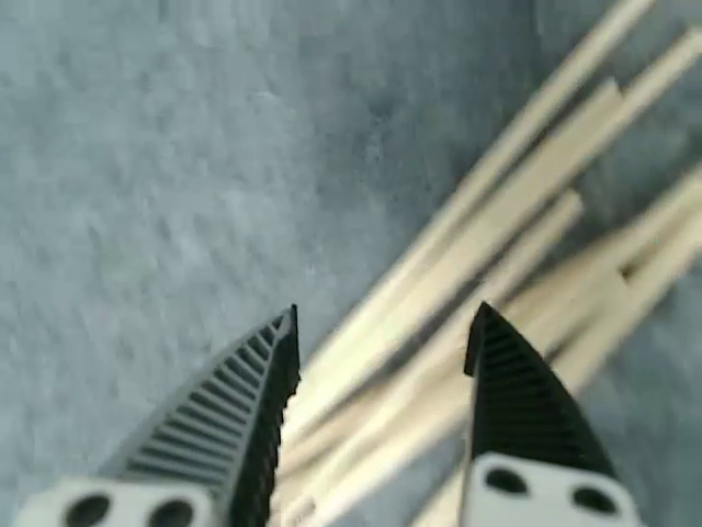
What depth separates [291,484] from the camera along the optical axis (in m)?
0.179

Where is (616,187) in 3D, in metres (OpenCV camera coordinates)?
(0.081, -0.025, 0.152)

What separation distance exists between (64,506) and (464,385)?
4.86 inches

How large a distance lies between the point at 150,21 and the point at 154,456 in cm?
12.9

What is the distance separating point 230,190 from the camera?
0.528ft

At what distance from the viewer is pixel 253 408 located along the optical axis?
94 mm

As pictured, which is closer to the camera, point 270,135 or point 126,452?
point 126,452

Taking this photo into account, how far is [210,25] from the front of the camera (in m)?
0.150

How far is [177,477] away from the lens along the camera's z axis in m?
0.079

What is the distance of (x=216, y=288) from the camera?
0.168 metres

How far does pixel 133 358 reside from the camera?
176 mm

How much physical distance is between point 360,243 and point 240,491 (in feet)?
0.316

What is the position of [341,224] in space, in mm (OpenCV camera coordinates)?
(-3, -14, 161)

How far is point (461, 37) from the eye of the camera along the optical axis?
5.71 inches

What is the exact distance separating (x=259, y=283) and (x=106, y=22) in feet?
0.304

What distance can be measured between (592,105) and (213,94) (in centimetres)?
11.4

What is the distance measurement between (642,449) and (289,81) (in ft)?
0.562

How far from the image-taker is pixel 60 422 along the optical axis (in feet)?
0.601

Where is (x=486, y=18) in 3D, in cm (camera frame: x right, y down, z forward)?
(3.9, -7.2, 14.3)

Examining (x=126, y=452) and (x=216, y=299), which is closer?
(x=126, y=452)
